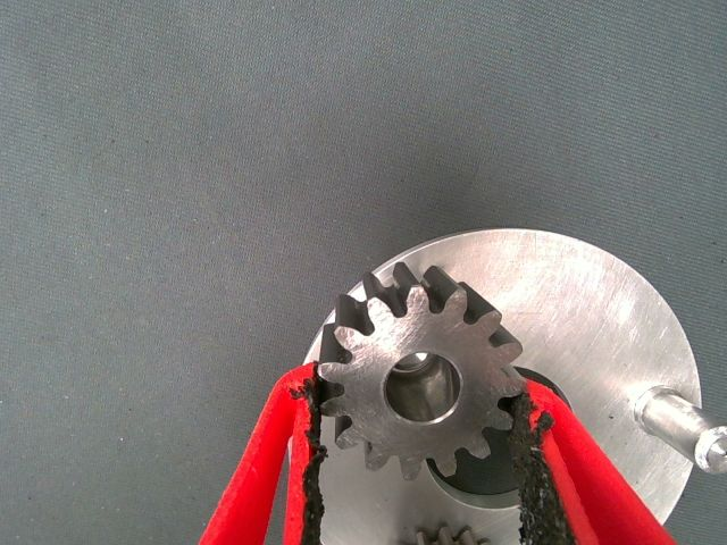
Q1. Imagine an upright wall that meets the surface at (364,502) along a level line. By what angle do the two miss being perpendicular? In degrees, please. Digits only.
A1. 1

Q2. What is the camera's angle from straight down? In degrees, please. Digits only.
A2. 9

